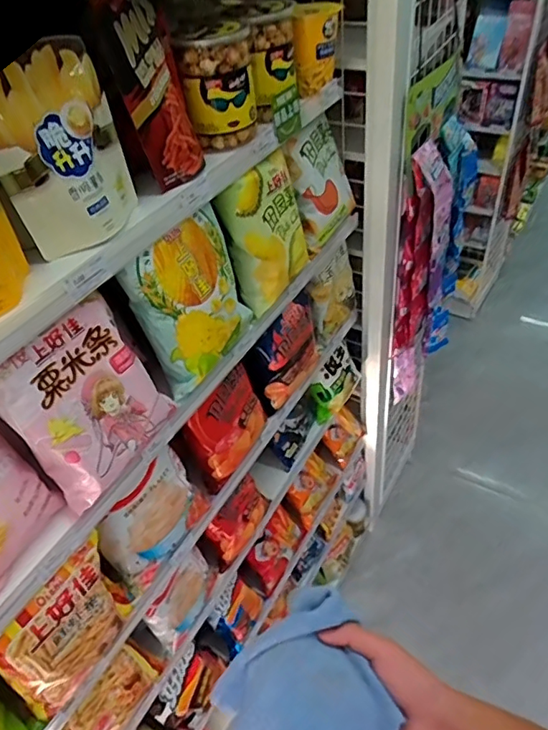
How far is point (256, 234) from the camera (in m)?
0.731
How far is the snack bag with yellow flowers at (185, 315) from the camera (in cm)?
64.7
